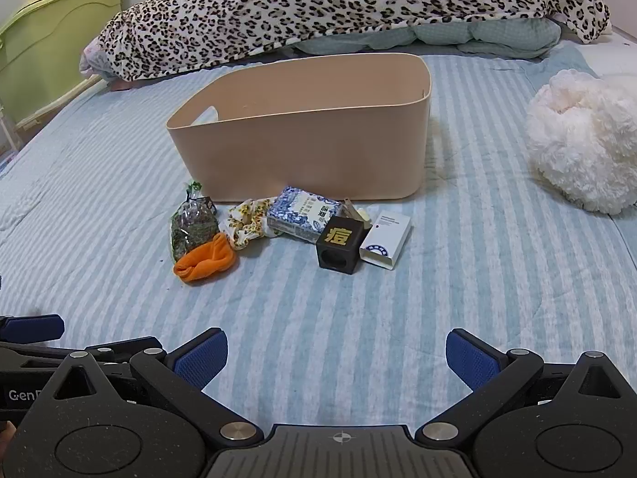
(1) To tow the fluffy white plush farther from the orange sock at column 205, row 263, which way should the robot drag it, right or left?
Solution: Right
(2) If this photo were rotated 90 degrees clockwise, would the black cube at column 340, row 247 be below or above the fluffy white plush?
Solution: Above
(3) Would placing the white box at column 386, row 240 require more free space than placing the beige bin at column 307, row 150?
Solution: No
